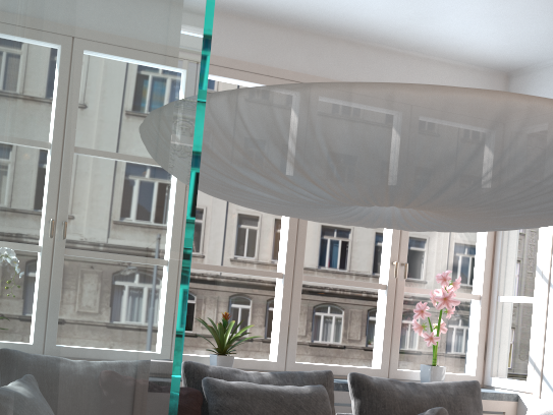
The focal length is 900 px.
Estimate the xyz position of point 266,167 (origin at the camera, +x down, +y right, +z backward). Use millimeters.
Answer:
(-98, -26, -2242)

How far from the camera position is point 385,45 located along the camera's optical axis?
5.49 metres

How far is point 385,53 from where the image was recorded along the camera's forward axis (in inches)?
217

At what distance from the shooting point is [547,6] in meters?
4.70

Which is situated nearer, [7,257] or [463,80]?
[7,257]

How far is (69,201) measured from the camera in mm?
1230

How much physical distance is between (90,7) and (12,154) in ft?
1.83

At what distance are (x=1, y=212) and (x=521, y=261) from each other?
5782 cm

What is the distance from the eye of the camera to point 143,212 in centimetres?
92

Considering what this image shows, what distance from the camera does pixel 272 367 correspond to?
5025 mm

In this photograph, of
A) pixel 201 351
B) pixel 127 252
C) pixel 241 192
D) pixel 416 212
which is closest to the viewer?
pixel 127 252

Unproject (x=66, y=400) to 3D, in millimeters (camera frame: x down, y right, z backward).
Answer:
(246, -267, -1117)

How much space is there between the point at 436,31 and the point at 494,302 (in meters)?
1.71

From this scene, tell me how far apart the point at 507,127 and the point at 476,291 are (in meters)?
31.8

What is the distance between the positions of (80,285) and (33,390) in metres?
0.28

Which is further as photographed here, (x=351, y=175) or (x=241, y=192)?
(x=241, y=192)

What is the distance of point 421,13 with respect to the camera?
16.1 ft

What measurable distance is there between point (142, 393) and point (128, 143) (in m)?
0.29

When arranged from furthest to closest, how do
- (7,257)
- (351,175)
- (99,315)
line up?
1. (351,175)
2. (7,257)
3. (99,315)

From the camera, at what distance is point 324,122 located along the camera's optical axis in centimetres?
203

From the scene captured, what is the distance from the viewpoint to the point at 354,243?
5445 cm

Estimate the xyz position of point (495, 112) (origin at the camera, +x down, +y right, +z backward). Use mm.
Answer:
(-197, 458, -1967)

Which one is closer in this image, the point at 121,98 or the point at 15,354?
the point at 121,98
